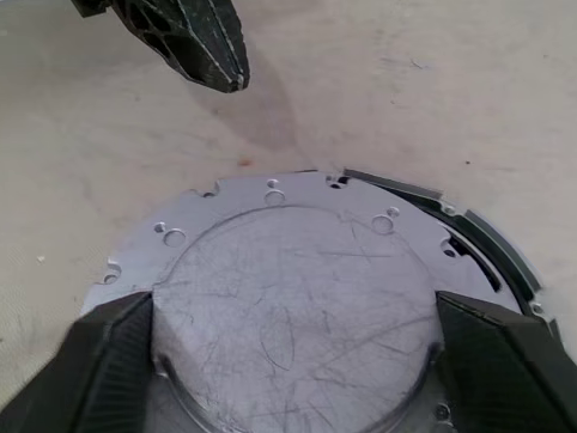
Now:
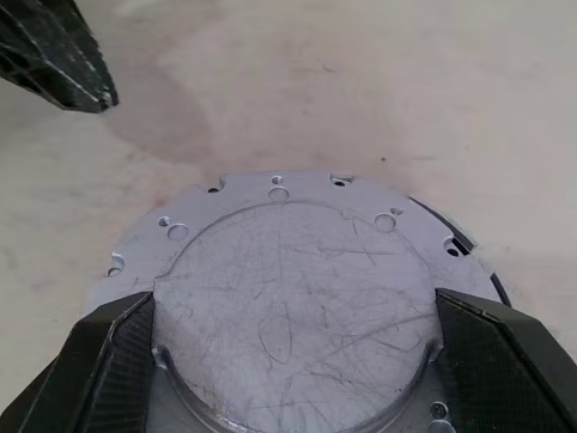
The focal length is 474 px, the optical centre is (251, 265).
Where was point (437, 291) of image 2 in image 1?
on the gripper
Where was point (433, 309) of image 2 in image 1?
on the gripper
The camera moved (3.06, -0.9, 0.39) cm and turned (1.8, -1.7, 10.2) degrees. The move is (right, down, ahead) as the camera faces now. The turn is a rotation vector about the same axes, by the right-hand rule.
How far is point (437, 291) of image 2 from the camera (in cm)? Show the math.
Same point in image 1: it moves with the camera, so can't triangulate
Depth by eye ≈ 9.9 cm
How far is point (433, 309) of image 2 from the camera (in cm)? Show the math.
Same point in image 1: it moves with the camera, so can't triangulate
Depth by eye ≈ 9.7 cm
